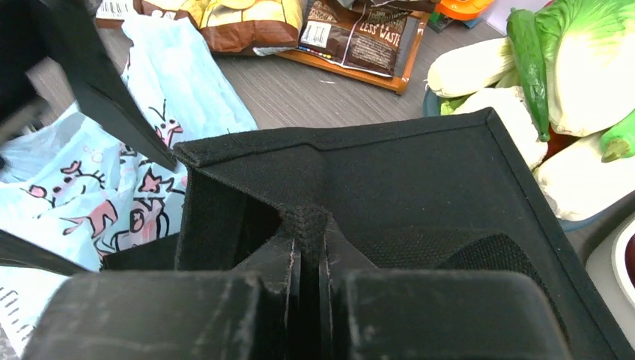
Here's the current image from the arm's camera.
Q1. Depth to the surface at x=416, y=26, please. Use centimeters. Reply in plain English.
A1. It's roughly 51.2 centimeters from the lens.

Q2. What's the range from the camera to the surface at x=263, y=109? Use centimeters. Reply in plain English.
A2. Roughly 49.3 centimeters.

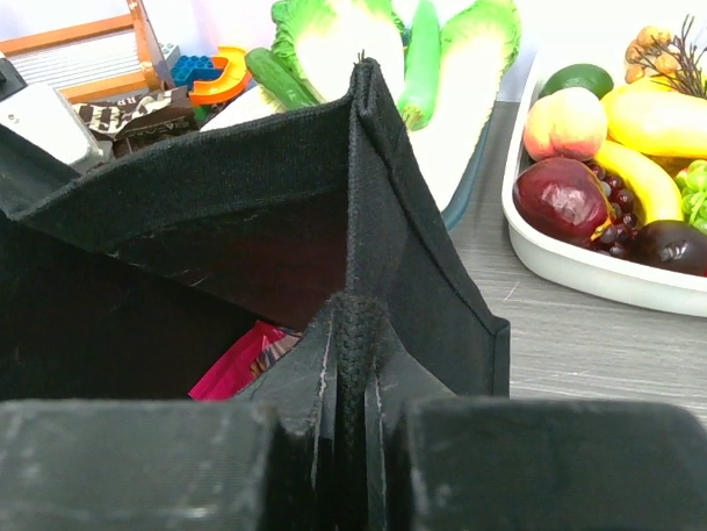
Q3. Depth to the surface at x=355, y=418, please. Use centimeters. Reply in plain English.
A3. It's roughly 9.0 centimeters from the lens.

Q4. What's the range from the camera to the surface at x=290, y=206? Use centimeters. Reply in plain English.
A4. Roughly 14.8 centimeters.

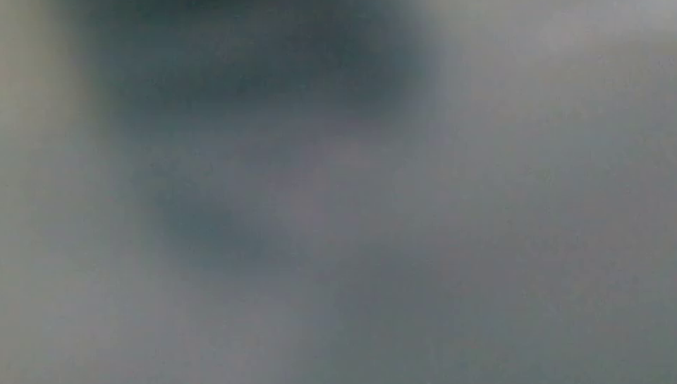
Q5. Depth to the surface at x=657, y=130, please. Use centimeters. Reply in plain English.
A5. It's roughly 17.4 centimeters from the lens.

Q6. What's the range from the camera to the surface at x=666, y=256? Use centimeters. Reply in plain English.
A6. Roughly 17.1 centimeters.

